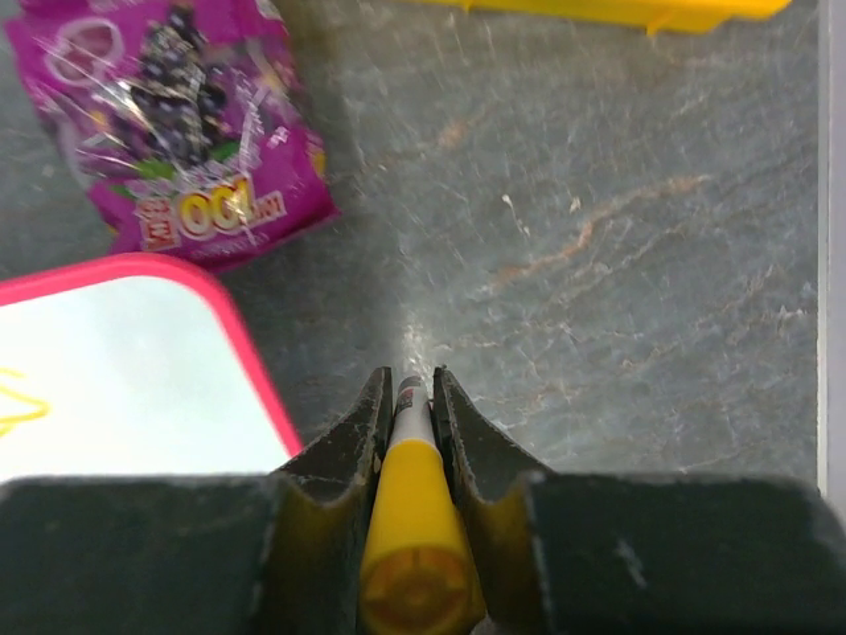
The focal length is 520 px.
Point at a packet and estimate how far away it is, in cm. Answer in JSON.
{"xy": [163, 98], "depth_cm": 26.1}
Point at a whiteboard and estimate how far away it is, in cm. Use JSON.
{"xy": [124, 380], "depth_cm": 19.1}
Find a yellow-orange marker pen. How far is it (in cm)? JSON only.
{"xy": [421, 589], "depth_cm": 6.7}
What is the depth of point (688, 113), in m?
0.36
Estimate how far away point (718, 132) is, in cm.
36.3
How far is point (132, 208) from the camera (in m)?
0.26
